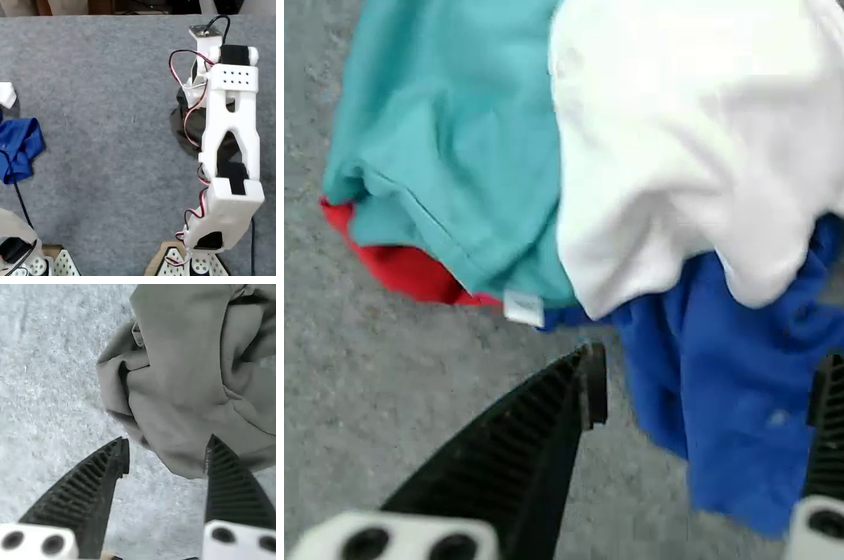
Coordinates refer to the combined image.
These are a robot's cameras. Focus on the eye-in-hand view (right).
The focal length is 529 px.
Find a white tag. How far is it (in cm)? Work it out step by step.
Pixel: (523, 306)
Opposite edges: (503, 303), (543, 314)
Apparent span = √((543 - 503)² + (314 - 303)²) = 41 px
True span ≈ 1.7 cm
Distance from the camera = focal length × true span / apparent span = 529 × 1.7 / 41 = 21.9 cm
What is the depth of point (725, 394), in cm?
23.3
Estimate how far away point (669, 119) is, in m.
0.19
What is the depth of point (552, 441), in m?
0.10
